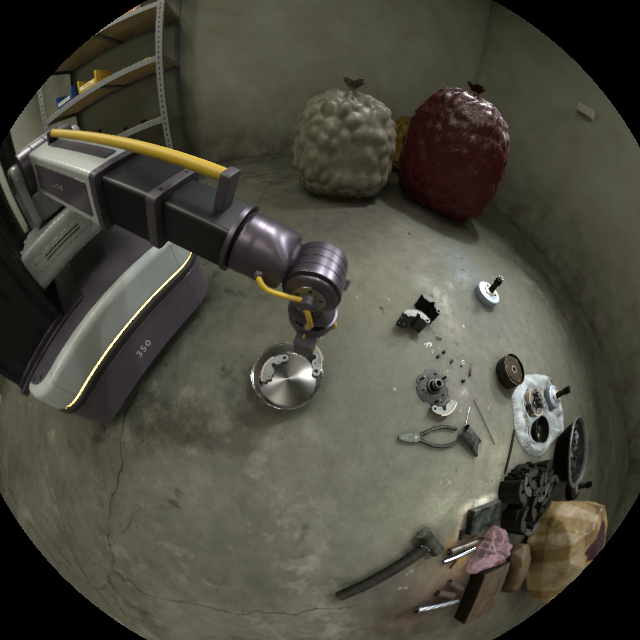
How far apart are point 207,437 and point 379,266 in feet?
2.312

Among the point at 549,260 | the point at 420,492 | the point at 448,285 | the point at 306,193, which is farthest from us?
the point at 549,260

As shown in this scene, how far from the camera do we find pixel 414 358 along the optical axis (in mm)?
532

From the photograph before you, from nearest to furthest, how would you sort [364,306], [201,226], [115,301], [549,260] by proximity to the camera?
[201,226] → [115,301] → [364,306] → [549,260]

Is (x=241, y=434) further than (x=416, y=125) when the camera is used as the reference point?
No

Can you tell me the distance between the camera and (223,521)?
28.2cm

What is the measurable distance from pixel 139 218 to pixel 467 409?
2.462 feet

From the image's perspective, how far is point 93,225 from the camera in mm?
231

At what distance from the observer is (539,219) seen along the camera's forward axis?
1.056m

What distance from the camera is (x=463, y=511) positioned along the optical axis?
303 millimetres

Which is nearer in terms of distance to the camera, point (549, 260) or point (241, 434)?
point (241, 434)

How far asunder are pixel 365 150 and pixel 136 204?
0.901m

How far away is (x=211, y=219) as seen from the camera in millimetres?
181

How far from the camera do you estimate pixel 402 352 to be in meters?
0.539

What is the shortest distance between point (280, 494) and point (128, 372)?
42.3cm

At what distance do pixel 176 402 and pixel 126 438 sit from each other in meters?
0.190

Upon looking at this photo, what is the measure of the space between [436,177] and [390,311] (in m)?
0.800

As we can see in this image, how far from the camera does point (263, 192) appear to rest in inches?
38.34

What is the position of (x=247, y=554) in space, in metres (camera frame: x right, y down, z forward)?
(-0.148, 0.480, 0.243)

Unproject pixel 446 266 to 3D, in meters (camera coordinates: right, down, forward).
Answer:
(0.511, -0.216, 0.766)

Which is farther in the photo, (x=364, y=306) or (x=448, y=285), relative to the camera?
(x=448, y=285)

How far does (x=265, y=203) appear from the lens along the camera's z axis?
90.3 cm

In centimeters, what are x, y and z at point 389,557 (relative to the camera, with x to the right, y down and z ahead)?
(15.0, 51.2, 25.3)
